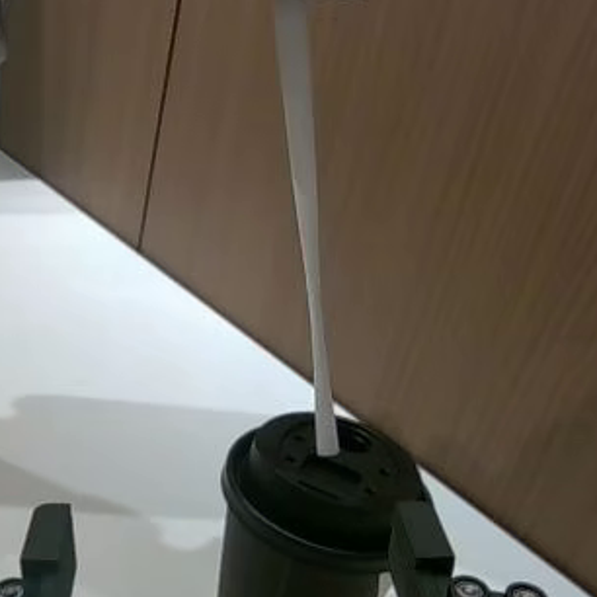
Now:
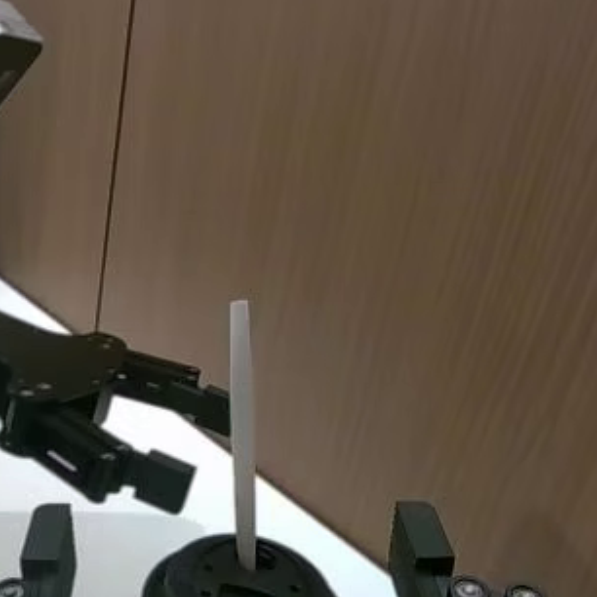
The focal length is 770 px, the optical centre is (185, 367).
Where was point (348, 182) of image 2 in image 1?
[423, 71]
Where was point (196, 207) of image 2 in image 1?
[254, 105]
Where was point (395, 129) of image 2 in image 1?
[479, 11]
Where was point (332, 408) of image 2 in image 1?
[392, 314]
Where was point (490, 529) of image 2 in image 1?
[557, 436]
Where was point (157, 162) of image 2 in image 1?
[213, 59]
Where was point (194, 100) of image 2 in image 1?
out of view
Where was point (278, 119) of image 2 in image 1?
[348, 6]
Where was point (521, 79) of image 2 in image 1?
out of view
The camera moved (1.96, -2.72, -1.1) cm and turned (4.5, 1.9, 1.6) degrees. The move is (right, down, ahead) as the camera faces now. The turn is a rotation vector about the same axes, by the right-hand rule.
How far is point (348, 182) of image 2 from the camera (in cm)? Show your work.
In image 1: (423, 71)
Lens distortion: small
With the camera's turn undone = (423, 71) rotated by (-4.5, -1.9, -1.6) degrees = (382, 135)
Shift in y = 135 - 182 = -47 px
Pixels from centre = 135 - 367 = -232 px
Depth = (focal length · move down - pixels from centre · move ahead) / shift = (770 · (-2.72) - (-232) · (-1.1)) / (-47) = (-2094.4 - 255.2) / (-47) = -2349.6 / (-47) = 50.0 cm
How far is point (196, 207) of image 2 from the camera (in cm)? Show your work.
In image 1: (254, 105)
Lens distortion: small
With the camera's turn undone = (254, 105) rotated by (-4.5, -1.9, -1.6) degrees = (221, 170)
Shift in y = 170 - 207 = -37 px
Pixels from centre = 170 - 367 = -197 px
Depth = (focal length · move down - pixels from centre · move ahead) / shift = (770 · (-2.72) - (-197) · (-1.1)) / (-37) = (-2094.4 - 216.7) / (-37) = -2311.1 / (-37) = 62.5 cm
